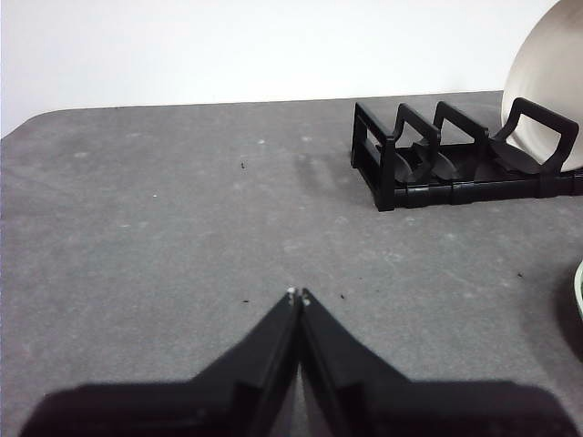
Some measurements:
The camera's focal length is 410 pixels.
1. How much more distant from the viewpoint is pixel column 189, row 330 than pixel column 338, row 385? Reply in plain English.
The range offset of pixel column 189, row 330 beyond pixel column 338, row 385 is 21.0 cm.
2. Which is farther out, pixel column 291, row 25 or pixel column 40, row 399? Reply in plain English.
In terms of distance to the camera, between pixel column 291, row 25 and pixel column 40, row 399 the larger belongs to pixel column 291, row 25.
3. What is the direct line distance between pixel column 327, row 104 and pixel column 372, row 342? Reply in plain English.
Between pixel column 327, row 104 and pixel column 372, row 342, the distance is 54.3 cm.
